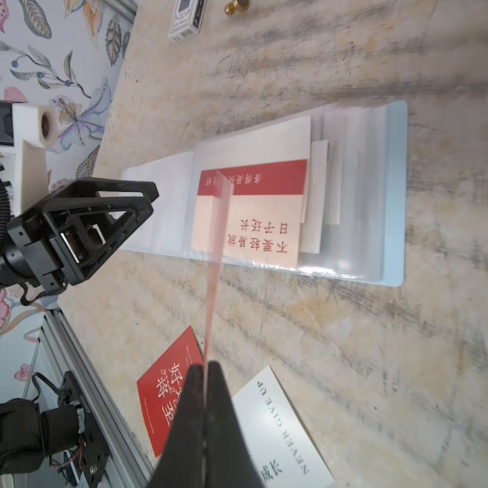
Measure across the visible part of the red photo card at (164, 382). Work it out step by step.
Physical size ≈ 15.0 cm
Endpoints: (146, 425), (190, 326)
Apparent size = sqrt((190 - 146)^2 + (425 - 326)^2) = 108 px
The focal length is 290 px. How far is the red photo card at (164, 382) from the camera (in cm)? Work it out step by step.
Depth = focal length * physical size / apparent size = 290 * 15.0 / 108 = 40.3 cm
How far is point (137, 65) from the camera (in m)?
0.618
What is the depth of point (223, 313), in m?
0.339
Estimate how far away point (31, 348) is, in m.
0.757
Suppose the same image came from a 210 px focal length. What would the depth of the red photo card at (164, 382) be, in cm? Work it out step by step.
Depth = focal length * physical size / apparent size = 210 * 15.0 / 108 = 29.2 cm
